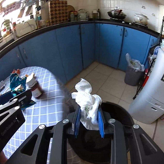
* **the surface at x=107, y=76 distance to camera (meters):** 1.158
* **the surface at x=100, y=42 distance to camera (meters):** 1.138
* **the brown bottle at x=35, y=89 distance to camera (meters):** 0.203
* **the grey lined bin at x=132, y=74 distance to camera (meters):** 0.864
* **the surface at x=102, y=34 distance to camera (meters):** 1.029
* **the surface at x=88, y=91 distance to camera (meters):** 0.123
